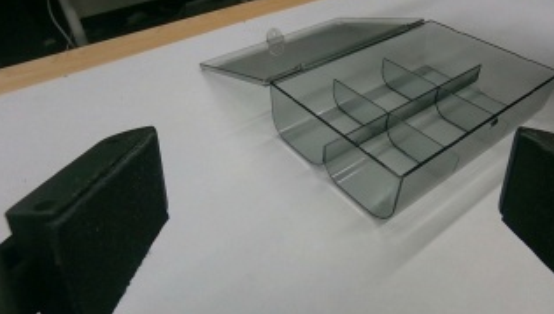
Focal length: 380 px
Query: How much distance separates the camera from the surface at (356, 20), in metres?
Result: Looking through the camera, the surface at (356, 20) is about 0.460 m away.
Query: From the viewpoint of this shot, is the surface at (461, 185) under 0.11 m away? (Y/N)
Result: N
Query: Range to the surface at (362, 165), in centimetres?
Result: The surface at (362, 165) has a depth from the camera of 22.0 cm.
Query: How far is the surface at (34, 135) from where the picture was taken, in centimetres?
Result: The surface at (34, 135) appears at a camera distance of 31.2 cm.
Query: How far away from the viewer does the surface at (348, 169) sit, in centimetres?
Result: Measured from the camera, the surface at (348, 169) is 23.5 cm away.
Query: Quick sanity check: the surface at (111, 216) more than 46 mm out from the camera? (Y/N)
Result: Y
